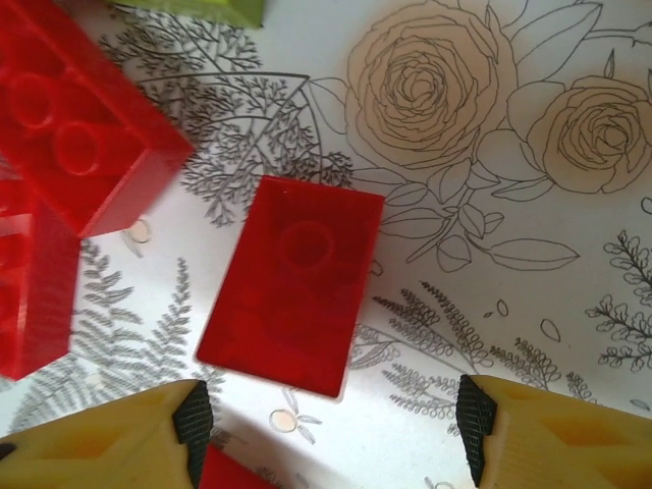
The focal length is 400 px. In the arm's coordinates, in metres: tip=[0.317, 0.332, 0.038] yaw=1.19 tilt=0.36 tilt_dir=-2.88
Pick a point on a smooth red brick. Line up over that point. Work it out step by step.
Smooth red brick: at (295, 280)
Where the gripper would land: (349, 356)
Gap right in the picture ≈ -0.009 m
Gap up in the picture ≈ 0.028 m
Picture right, in the arm's axes = (cos(yaw), sin(yaw)) = (cos(1.19), sin(1.19)) = (0.372, 0.928)
Picture up, in the arm's axes = (-sin(yaw), cos(yaw)) = (-0.928, 0.372)
Move = gap right × picture right + gap up × picture up = -0.009 × (0.372, 0.928) + 0.028 × (-0.928, 0.372) = (-0.029, 0.002) m
Goal = tip + move = (0.317, 0.332) + (-0.029, 0.002) = (0.288, 0.334) m
Length of the move = √((-0.029)² + 0.002²) = 0.029 m
Lined up before moving (within 0.02 m)? 0.029 ≥ 0.02, so no
